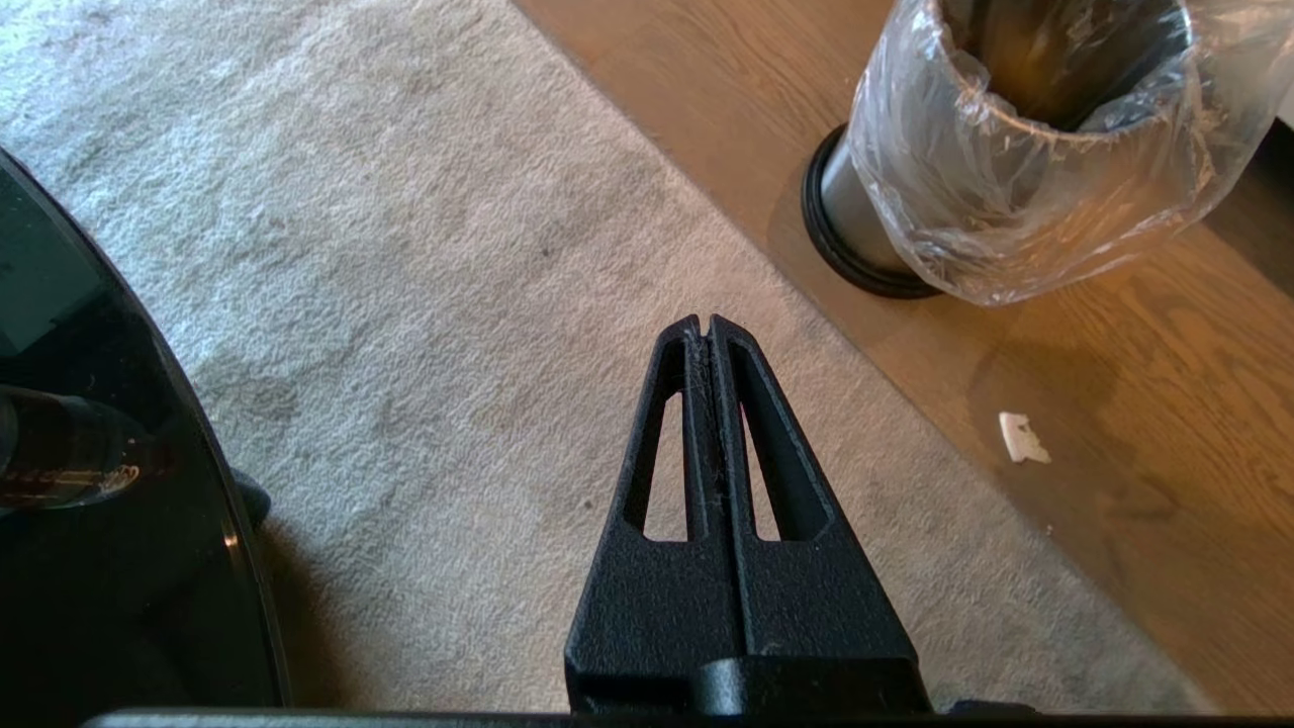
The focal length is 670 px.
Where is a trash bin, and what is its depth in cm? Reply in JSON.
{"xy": [1022, 180], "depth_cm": 48.4}
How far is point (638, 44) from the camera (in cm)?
81.8
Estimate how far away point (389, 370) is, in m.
0.715
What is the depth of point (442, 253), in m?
0.745
